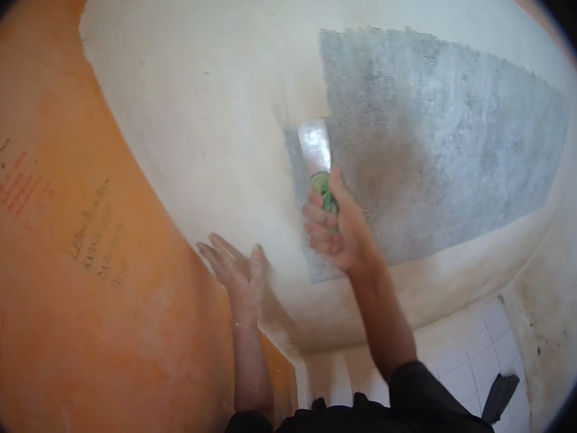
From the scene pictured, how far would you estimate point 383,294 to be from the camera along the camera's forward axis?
10.86 inches

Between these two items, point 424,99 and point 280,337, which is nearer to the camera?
point 424,99

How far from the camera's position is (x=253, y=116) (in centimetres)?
27.4

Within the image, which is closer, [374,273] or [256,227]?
[374,273]

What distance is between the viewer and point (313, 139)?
0.293m

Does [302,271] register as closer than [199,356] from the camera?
No

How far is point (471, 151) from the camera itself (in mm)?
326

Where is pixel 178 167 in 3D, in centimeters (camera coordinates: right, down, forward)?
(-16.9, -7.7, 30.7)

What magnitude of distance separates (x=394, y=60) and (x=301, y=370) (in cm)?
169.1

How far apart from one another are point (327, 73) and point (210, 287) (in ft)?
1.532

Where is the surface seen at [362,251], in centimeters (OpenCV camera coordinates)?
(9.2, 4.2, 26.2)

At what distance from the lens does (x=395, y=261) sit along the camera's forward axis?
1.874ft

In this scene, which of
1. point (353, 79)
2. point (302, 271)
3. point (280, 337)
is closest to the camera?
point (353, 79)

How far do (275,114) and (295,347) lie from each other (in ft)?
3.616

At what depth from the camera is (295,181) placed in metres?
0.358

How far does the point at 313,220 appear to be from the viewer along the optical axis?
0.281 m

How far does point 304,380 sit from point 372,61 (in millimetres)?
1692

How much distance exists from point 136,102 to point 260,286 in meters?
0.375

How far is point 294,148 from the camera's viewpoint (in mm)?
313

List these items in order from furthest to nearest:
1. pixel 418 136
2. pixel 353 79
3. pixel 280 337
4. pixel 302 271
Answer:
pixel 280 337, pixel 302 271, pixel 418 136, pixel 353 79

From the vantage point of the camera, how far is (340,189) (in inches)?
10.78

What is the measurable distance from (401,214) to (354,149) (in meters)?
0.199

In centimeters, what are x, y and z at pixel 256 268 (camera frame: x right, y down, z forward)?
(-5.9, 9.8, 40.6)
